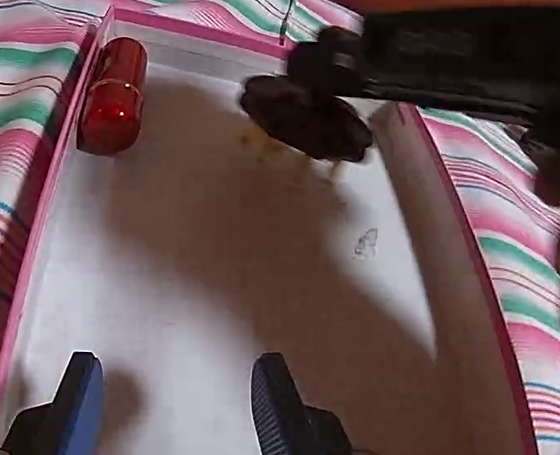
Operator: How far does the camera sit from point (355, 213)? Tell me briefly.
Robot: Measured from the camera, point (355, 213) is 25.9 cm away.
Operator: Let me check the distance from point (195, 294) to point (456, 307). Tell me briefly.
Robot: Point (195, 294) and point (456, 307) sit about 12.5 cm from each other.
Operator: Next: point (214, 6) or point (129, 92), which is closer to the camera? Answer in a sentence.
Robot: In the comparison between point (214, 6) and point (129, 92), the closer to the camera is point (129, 92).
Operator: Find out if point (456, 307) is farther than 55 cm from the camera
Return a boolean.
Robot: False
Operator: Let me know the depth of point (387, 138). Tell me briefly.
Robot: The range from the camera to point (387, 138) is 31.2 cm.
Operator: What is the distance between the camera and point (195, 294)? Tell me briefly.
Robot: Judging by eye, point (195, 294) is 18.9 cm from the camera.
Operator: Determine the distance from point (214, 6) to point (238, 340). Answer in a sentence.
Robot: A string stretched from point (214, 6) to point (238, 340) would measure 24.0 cm.
